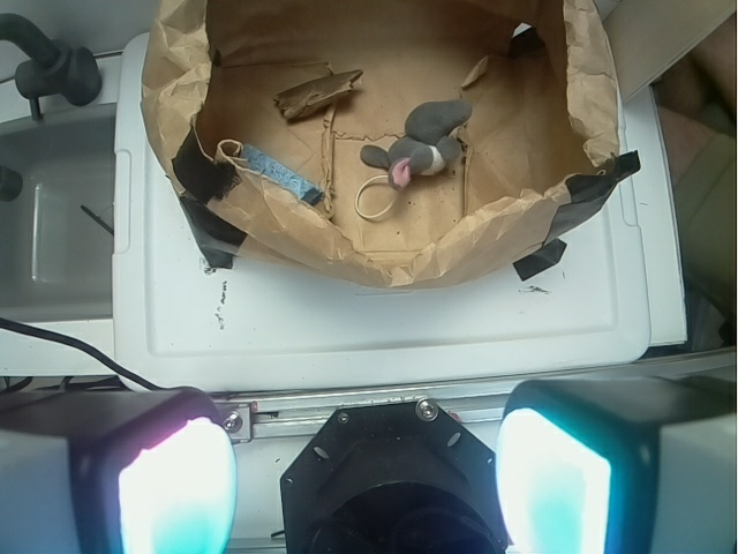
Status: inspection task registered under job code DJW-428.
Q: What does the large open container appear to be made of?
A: It appears to be made of crumpled brown paper.
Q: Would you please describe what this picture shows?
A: An open brown paper bag with black tape on it rests on a white surface beside a sink, holding a gray plush toy and a few small items, with parts of a gripper visible in the foreground.
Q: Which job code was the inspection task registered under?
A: The inspection task was registered under job code DJW-428.
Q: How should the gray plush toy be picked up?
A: Grasp its soft body gently.
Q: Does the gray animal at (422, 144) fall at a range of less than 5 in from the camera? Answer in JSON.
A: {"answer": false}
